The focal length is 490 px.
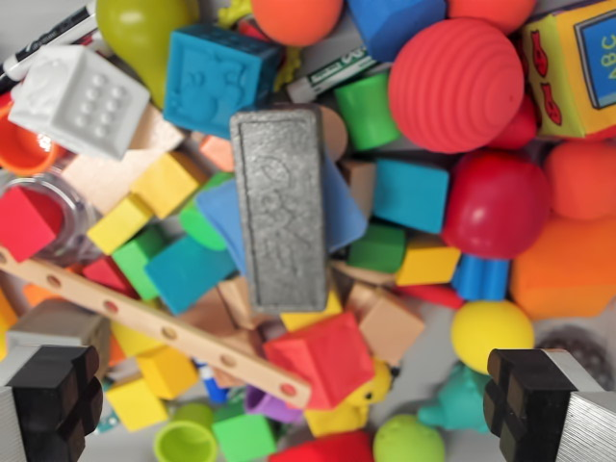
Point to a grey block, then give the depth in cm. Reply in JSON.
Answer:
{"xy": [279, 208], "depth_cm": 28.9}

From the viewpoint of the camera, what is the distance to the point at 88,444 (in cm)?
48.0

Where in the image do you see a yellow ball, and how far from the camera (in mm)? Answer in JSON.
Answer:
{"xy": [491, 332], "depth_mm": 378}

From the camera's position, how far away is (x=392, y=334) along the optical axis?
38.3 cm

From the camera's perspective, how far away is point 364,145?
347 mm

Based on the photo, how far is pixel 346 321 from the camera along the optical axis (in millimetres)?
375

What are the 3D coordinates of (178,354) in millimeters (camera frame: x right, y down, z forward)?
(-115, 103, 411)

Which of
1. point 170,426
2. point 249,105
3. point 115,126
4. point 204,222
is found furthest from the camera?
point 170,426

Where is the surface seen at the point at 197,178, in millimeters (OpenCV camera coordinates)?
(-89, -41, 370)

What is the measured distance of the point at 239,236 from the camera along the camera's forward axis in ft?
1.09

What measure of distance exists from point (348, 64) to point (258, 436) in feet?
1.04

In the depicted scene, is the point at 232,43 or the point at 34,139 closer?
the point at 232,43

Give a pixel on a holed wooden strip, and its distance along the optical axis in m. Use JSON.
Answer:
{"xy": [154, 322], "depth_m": 0.371}

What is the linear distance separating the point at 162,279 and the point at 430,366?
248 mm

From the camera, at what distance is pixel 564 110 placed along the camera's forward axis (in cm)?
31.2

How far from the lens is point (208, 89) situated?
0.30 metres

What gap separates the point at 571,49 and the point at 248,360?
294 millimetres

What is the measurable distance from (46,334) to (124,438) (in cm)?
17.5

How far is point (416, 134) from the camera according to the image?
1.012 feet

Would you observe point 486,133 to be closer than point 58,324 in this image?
Yes
